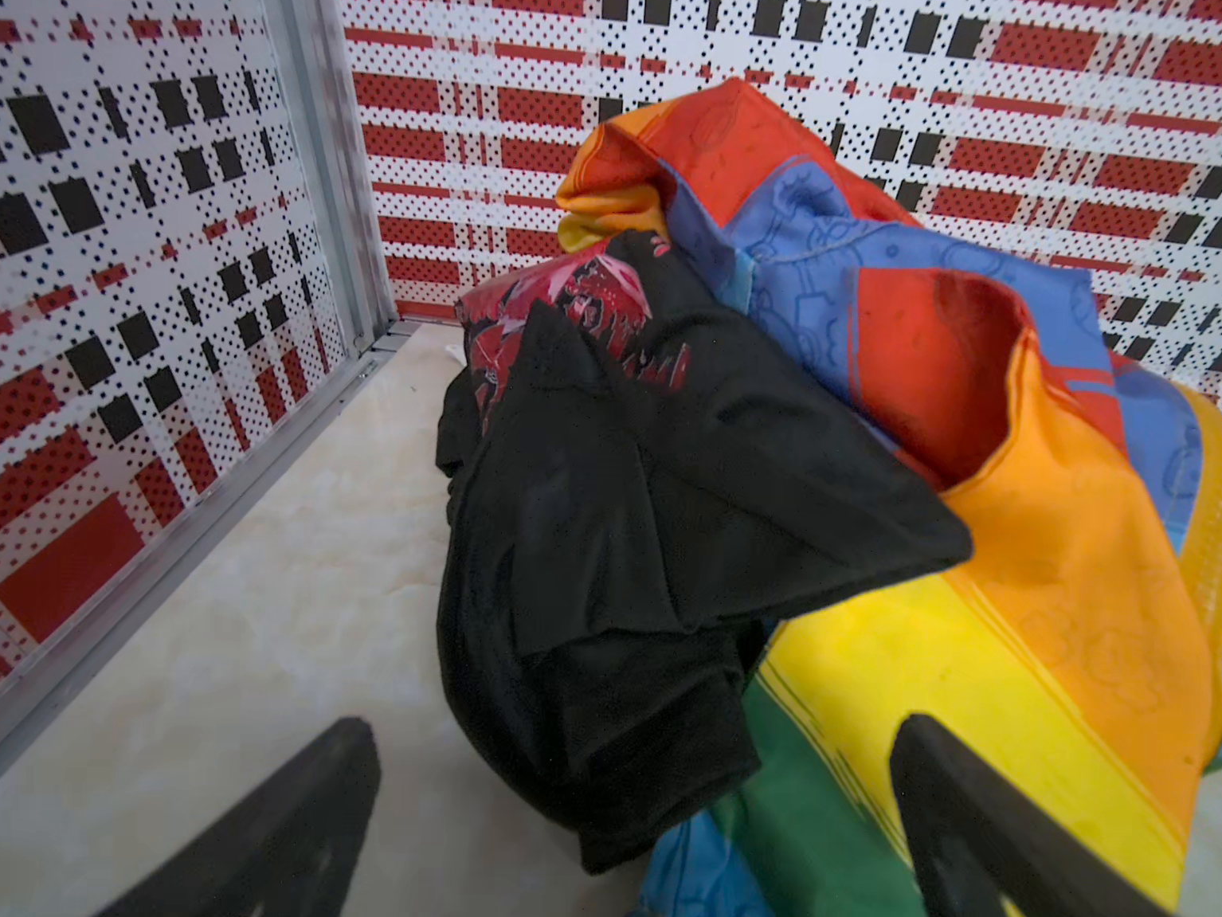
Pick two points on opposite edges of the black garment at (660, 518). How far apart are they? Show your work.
Physical size: about 16.7 cm
Edge pixels: (459, 721), (804, 374)
Size in pixels = sqrt((804 - 459)^2 + (721 - 374)^2) = 489 px
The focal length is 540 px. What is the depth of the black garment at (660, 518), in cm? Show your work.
Distance from the camera = focal length * physical size / size in pixels = 540 * 16.7 / 489 = 18.4 cm
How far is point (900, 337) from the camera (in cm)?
15.3
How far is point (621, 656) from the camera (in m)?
0.181
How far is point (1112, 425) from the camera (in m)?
0.156
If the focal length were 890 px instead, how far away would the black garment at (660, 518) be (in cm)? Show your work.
Distance from the camera = focal length * physical size / size in pixels = 890 * 16.7 / 489 = 30.4 cm
